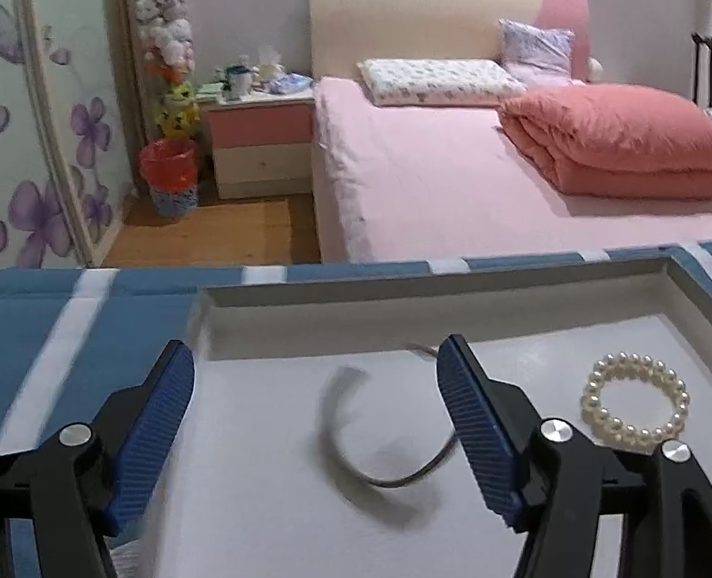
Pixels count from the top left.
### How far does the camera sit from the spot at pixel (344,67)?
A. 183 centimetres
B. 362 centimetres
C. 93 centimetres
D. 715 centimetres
A.

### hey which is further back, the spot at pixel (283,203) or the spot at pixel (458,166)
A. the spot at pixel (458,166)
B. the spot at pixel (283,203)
B.

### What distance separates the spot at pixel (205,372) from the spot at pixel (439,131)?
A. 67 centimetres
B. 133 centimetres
B.

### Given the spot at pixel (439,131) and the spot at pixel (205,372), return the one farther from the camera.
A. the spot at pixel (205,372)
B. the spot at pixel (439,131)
B.

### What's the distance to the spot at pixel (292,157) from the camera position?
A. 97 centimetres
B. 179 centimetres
B.

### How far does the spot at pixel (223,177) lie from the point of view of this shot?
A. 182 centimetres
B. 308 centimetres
A.

